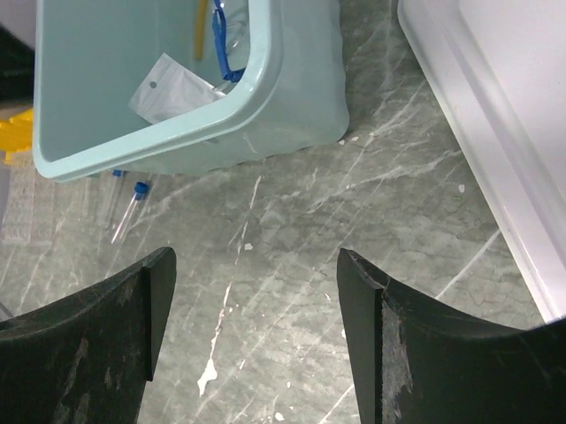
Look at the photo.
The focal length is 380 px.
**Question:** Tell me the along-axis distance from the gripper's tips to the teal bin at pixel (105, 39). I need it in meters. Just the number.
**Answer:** 0.238

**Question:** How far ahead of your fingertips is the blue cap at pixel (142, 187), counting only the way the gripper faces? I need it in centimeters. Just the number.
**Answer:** 20.9

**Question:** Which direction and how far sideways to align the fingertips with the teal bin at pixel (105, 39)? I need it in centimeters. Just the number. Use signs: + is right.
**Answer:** -13.6

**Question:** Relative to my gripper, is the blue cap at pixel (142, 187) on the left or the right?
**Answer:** left

